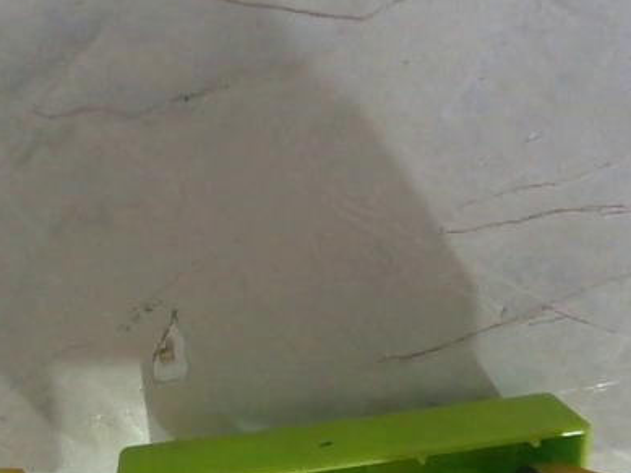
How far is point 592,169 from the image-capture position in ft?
0.306

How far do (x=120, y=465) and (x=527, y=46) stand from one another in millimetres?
78

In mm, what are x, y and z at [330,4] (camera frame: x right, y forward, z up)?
(2, 84, 30)

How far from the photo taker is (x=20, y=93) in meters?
0.083

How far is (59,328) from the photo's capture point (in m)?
0.092

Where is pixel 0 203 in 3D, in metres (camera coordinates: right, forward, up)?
(-0.044, 0.086, 0.005)

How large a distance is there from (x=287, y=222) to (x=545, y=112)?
0.126ft

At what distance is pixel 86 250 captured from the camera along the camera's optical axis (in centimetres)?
8.9

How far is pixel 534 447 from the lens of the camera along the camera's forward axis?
0.091 meters

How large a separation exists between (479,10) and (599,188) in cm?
3.1

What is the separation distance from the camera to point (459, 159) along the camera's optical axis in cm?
9.1

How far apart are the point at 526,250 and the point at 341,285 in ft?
0.090

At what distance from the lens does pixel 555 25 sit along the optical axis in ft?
0.288

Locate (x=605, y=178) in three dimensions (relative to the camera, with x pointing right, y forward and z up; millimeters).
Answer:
(41, 94, 8)

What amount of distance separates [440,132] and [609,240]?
3.0 cm

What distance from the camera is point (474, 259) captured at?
9.5cm

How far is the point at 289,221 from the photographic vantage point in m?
0.091

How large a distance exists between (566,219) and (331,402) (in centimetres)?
4.4
